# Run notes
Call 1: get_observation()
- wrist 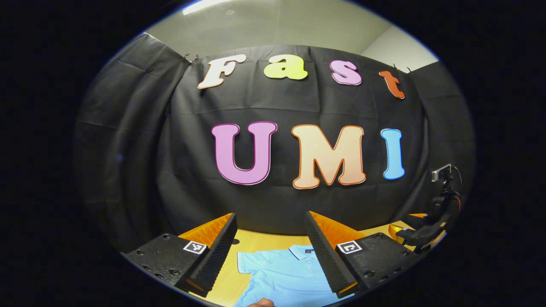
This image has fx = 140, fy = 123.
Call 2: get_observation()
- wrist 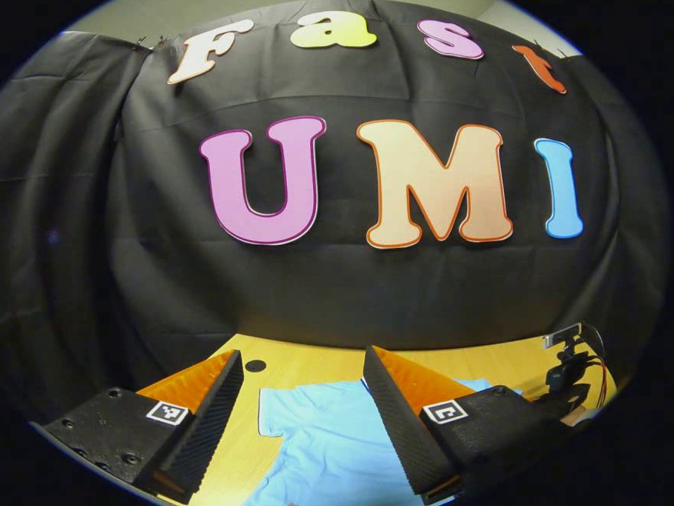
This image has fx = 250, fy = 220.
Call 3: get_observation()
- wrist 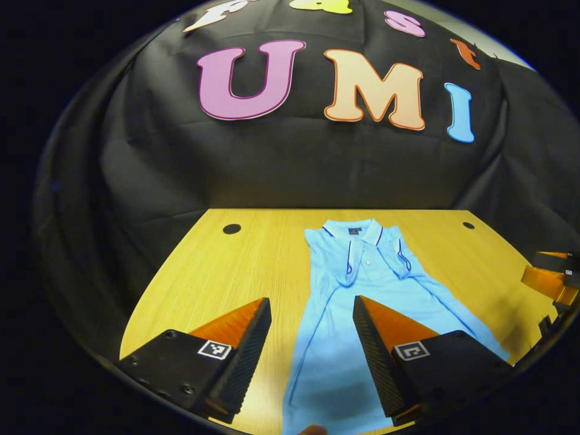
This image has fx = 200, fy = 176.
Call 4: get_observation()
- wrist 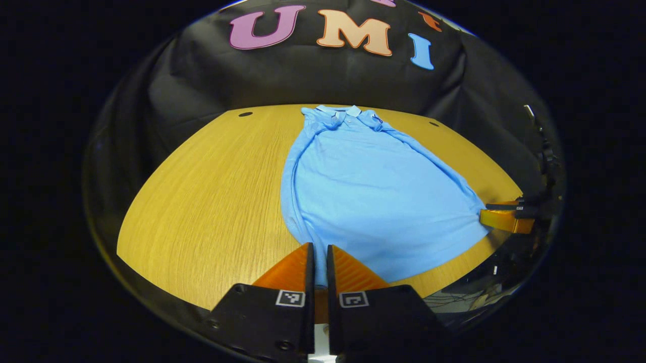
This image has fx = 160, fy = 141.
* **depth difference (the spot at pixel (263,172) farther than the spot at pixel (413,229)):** 7.0 centimetres.
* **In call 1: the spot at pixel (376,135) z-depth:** 48.3 centimetres.
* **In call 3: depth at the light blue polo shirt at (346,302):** 29.6 centimetres.
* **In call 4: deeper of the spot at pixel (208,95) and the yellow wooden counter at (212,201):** The spot at pixel (208,95).
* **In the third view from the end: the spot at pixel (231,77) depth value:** 42.0 centimetres.
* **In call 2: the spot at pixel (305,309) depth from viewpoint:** 56.2 centimetres.
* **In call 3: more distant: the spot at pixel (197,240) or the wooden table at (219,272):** The spot at pixel (197,240).
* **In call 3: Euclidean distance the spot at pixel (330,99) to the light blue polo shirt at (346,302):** 53.3 centimetres.
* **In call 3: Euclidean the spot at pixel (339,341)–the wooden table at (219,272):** 28.0 centimetres.
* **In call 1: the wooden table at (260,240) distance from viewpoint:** 52.5 centimetres.
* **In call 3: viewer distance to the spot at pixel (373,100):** 39.7 centimetres.
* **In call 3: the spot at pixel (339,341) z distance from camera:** 23.0 centimetres.
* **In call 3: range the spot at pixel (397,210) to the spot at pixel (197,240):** 64.5 centimetres.
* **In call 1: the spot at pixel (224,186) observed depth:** 58.7 centimetres.
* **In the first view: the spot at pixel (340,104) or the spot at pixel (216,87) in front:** The spot at pixel (340,104).
